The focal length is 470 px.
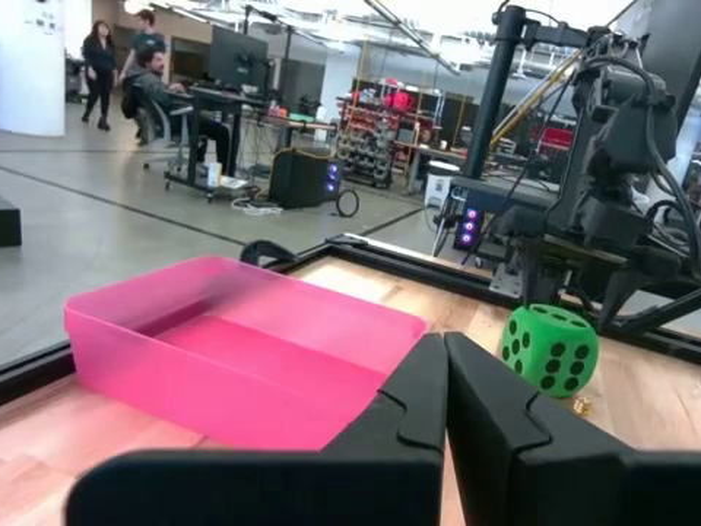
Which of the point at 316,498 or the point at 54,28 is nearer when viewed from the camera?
the point at 316,498

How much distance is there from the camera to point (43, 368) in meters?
0.387

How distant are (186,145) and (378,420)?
16.554 ft

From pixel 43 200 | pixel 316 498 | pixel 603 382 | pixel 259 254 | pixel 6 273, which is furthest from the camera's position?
pixel 43 200

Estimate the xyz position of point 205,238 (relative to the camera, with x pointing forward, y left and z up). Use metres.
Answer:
(3.526, 1.030, 0.173)

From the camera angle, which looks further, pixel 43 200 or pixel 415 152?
pixel 415 152

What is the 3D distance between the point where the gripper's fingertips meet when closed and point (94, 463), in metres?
0.301

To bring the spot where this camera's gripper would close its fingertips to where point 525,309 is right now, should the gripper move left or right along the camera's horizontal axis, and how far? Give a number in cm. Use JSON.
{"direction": "right", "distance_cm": 16.2}

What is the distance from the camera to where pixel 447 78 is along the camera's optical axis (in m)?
4.810

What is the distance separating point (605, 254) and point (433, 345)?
465mm

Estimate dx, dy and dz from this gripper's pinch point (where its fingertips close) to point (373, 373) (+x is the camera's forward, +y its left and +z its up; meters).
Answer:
(0.369, -0.002, -0.091)

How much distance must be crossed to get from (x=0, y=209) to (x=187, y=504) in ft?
11.274

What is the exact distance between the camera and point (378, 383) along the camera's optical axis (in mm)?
460

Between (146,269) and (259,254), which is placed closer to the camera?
(259,254)

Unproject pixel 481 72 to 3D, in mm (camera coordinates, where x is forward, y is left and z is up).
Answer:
(4714, -1336, 1945)

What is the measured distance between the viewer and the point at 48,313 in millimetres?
2262

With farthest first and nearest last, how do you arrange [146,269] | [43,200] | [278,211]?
[278,211] > [43,200] > [146,269]

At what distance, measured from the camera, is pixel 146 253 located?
3.115 meters

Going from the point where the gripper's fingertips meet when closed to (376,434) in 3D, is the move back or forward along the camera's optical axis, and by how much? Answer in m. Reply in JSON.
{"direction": "back", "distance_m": 0.046}

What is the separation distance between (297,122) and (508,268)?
13.919 ft

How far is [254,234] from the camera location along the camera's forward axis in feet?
12.192

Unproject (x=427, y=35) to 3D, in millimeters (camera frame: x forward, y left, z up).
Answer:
(4736, -782, 2300)

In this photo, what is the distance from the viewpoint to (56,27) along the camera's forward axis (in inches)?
188.85

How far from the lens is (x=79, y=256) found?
2.907 m

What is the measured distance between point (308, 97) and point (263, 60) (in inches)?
33.10

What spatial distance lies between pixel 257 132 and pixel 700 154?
415.2 cm

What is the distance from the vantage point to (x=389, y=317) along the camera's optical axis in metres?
0.486
